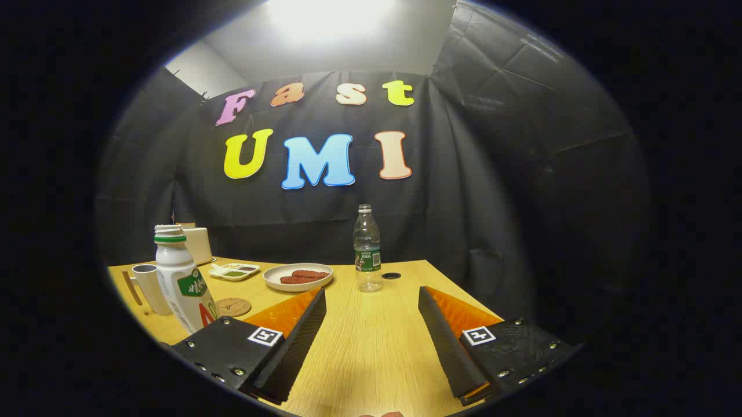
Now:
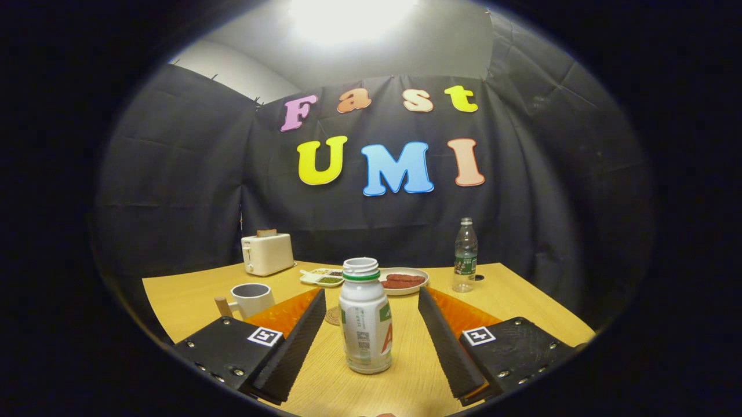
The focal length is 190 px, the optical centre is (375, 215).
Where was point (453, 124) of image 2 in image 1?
[384, 117]
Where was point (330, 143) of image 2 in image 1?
[256, 136]
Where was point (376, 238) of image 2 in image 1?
[294, 233]
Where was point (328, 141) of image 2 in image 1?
[255, 134]
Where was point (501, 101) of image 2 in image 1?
[441, 95]
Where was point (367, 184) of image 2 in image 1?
[286, 177]
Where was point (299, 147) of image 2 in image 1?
[228, 140]
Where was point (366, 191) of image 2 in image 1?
[285, 184]
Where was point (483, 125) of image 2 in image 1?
[416, 118]
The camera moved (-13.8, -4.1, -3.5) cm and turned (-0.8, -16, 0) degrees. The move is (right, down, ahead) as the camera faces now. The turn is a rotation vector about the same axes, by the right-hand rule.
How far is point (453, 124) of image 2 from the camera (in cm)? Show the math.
Same point in image 1: (384, 117)
Lens distortion: too large to triangulate
Depth ~ 82.3 cm
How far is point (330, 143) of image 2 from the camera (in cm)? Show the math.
Same point in image 1: (256, 136)
Lens distortion: too large to triangulate
Depth ~ 93.9 cm
